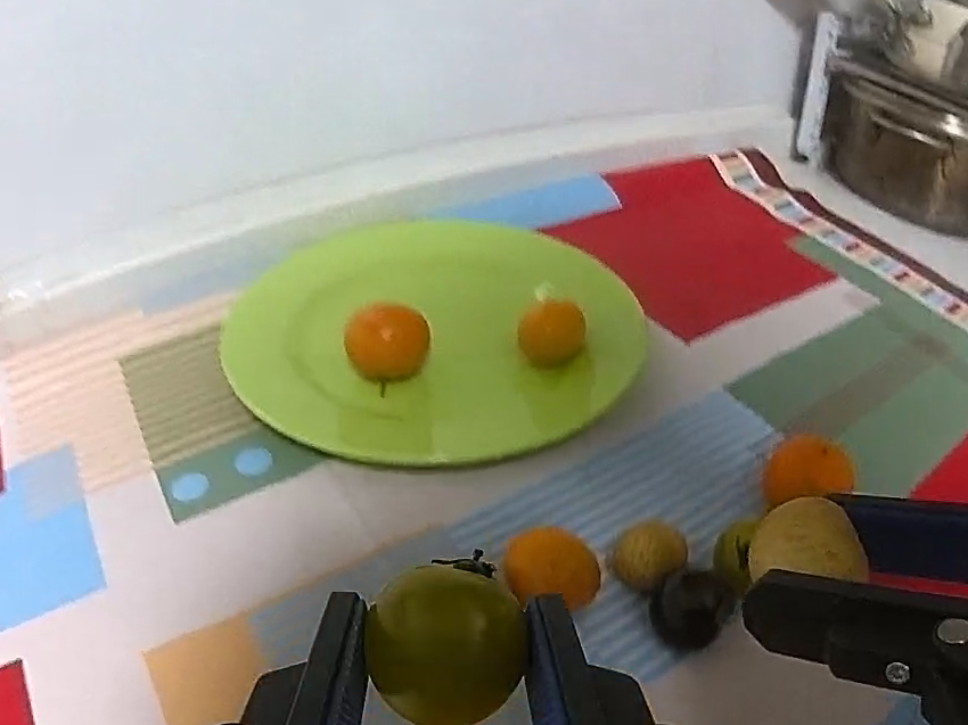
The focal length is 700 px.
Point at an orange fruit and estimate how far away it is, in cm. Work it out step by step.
Location: (386, 338)
Endpoints: (344, 343), (429, 343)
Size in the image = 429 - 344 = 85 px
Physical size ≈ 4.0 cm
Distance = focal length * physical size / size in the image = 700 * 4.0 / 85 = 32.9 cm
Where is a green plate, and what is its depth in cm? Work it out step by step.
Location: (475, 405)
Endpoints: (220, 343), (646, 343)
Size in the image = 646 - 220 = 426 px
Physical size ≈ 21.4 cm
Distance = focal length * physical size / size in the image = 700 * 21.4 / 426 = 35.2 cm
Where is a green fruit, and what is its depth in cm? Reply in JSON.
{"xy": [443, 636], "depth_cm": 10.6}
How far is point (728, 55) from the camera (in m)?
0.519
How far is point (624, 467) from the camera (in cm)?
29.9
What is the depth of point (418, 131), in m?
0.429
